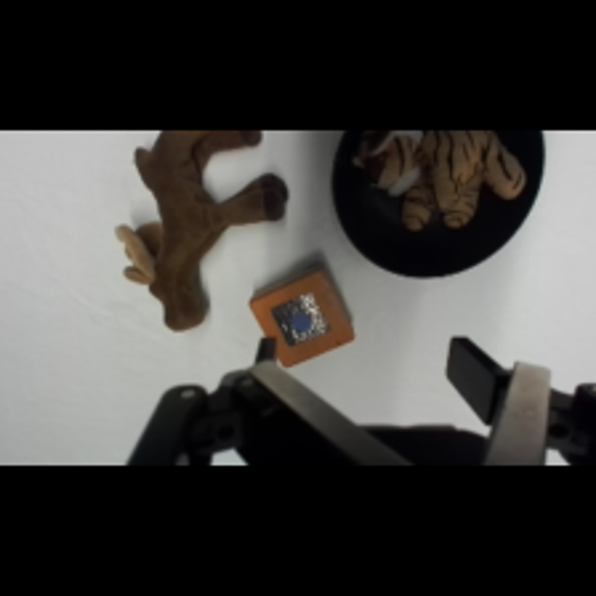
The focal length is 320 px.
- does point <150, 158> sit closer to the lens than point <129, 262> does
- yes
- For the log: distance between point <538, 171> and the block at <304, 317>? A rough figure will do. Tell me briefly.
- 0.26 metres or so.
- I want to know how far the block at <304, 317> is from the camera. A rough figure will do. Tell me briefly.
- Maybe 0.36 metres.
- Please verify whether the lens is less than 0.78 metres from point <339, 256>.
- yes
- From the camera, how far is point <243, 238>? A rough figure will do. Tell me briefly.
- Looks like 0.37 metres.
